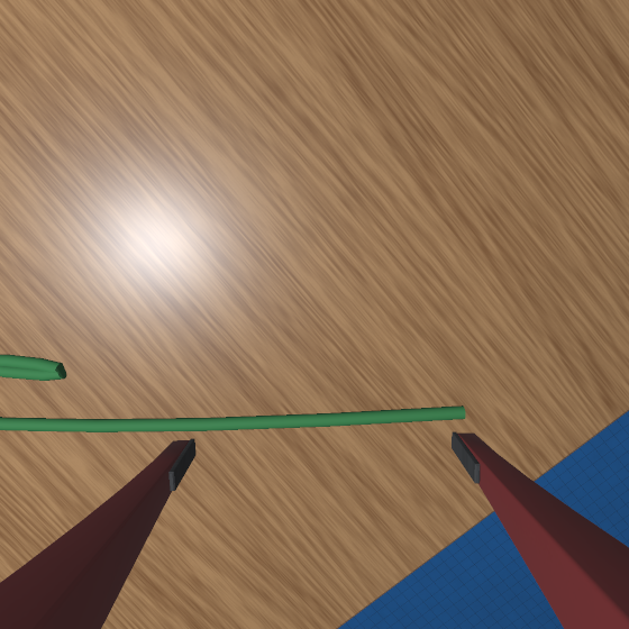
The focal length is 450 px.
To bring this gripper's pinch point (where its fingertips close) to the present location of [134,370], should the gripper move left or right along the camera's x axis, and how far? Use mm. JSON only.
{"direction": "left", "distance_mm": 86}

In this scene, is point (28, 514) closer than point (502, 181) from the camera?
No

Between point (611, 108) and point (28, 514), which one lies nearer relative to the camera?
point (611, 108)

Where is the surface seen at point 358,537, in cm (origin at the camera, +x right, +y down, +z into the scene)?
(2.1, 10.8, 21.8)

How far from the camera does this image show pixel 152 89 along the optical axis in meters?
0.19

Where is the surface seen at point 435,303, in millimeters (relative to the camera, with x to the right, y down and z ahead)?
(54, -5, 202)

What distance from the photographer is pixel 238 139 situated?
19.4cm

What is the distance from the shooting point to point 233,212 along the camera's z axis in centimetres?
19.9

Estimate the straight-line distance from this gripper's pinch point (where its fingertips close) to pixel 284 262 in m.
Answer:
0.09

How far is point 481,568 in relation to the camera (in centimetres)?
124.2

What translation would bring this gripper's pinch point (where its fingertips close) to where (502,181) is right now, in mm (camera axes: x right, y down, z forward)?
(78, -98, 51)

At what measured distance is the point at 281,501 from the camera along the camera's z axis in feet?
0.71

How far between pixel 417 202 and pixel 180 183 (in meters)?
0.10

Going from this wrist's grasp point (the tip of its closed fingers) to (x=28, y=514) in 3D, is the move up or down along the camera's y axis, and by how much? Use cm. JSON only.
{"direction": "down", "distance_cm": 5.6}

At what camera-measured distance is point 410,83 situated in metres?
0.19

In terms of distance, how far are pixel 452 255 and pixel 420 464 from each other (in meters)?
0.10

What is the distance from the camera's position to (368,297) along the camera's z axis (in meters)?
0.20

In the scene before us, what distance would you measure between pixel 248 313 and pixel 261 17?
125 millimetres

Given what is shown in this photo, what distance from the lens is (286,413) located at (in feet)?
0.69

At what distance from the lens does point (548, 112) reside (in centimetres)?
19.1

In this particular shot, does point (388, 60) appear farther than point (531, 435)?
No

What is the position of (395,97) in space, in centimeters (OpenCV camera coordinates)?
(3.4, -9.2, 19.1)

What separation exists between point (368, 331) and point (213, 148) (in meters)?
0.10

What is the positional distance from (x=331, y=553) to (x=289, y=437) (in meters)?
0.06

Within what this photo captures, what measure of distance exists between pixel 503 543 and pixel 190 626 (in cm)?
125.0
